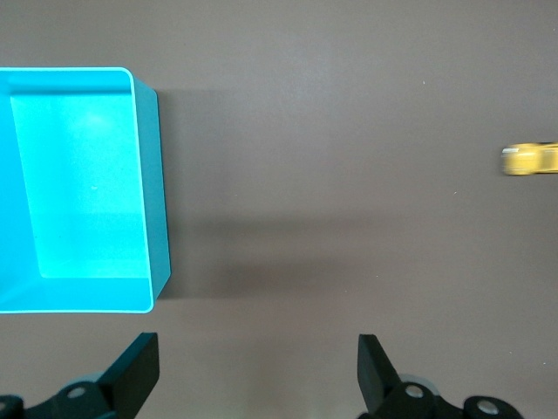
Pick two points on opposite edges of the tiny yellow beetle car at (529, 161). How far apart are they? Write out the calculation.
Actual size ≈ 4.6 cm
Edge pixels: (529, 143), (530, 173)
Size in the image = √((530 − 529)² + (173 − 143)²) = 30 px
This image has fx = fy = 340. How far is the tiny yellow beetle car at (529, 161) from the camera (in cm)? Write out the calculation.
Depth = focal length × actual size ÷ size in the image = 340 × 4.6 ÷ 30 = 52.1 cm
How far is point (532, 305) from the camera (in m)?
0.570
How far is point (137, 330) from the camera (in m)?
0.589
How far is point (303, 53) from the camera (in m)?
0.486
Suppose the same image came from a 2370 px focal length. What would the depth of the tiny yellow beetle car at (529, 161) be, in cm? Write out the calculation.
Depth = focal length × actual size ÷ size in the image = 2370 × 4.6 ÷ 30 = 363.4 cm
